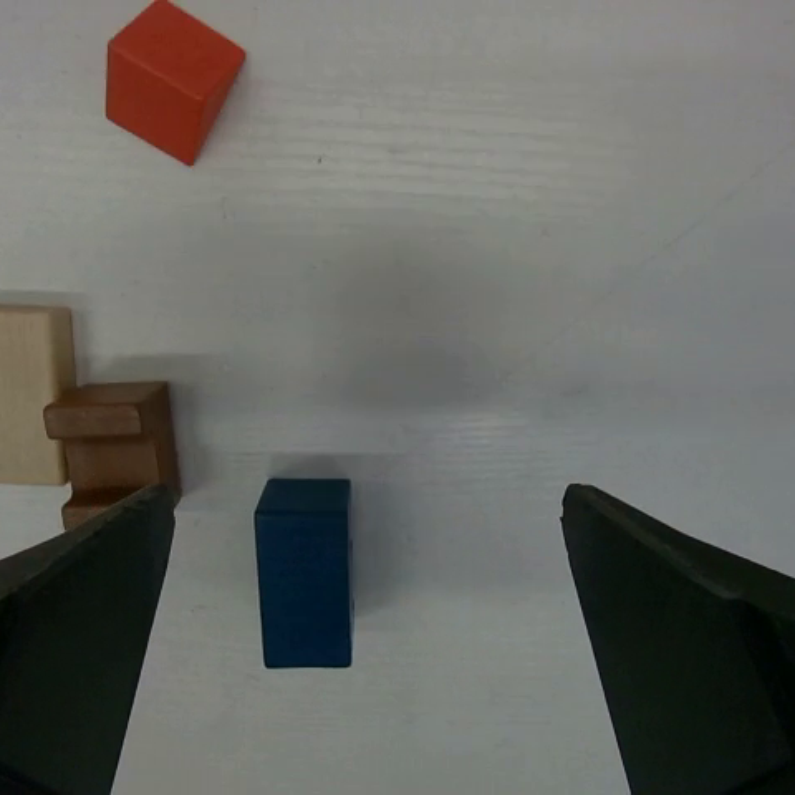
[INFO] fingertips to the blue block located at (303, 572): 7 cm
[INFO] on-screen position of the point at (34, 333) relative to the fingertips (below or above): above
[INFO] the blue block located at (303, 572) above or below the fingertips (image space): below
